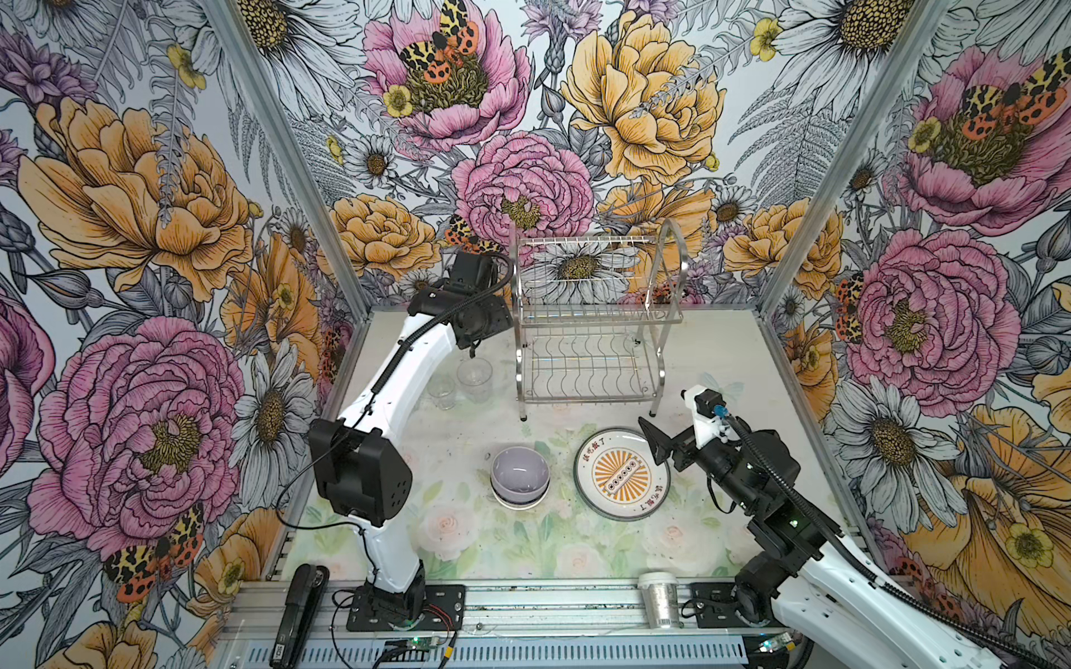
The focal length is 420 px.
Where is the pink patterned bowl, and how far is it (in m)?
(528, 505), 0.812 m
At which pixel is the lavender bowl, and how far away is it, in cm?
(520, 474), 86.6 cm
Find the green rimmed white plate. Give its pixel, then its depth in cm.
(650, 511), 83.7 cm
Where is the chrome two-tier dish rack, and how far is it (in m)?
(599, 309), 1.297 m
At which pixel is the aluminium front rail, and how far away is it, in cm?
(510, 604), 76.6 cm
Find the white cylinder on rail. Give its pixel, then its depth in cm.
(660, 590), 72.6 cm
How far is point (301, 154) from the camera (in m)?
0.94
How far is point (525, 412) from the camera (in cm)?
100.3
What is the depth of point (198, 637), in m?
0.68
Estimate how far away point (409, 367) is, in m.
0.53
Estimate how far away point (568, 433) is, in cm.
98.5
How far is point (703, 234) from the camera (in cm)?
110.4
